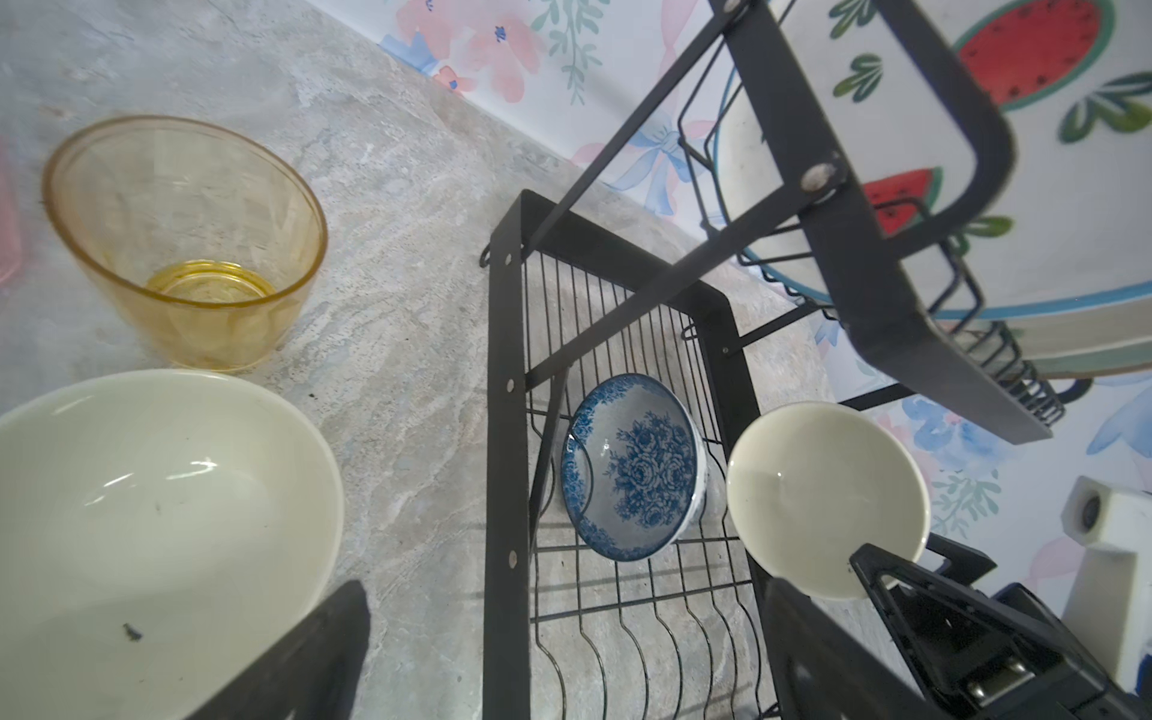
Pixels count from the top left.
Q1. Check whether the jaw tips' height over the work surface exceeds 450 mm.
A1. nope

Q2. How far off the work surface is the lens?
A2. It's 268 mm up.

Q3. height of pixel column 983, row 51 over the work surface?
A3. It's 291 mm up.

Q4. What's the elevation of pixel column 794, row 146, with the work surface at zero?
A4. Its height is 239 mm.

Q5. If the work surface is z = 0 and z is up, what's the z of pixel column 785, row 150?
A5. Its height is 236 mm.

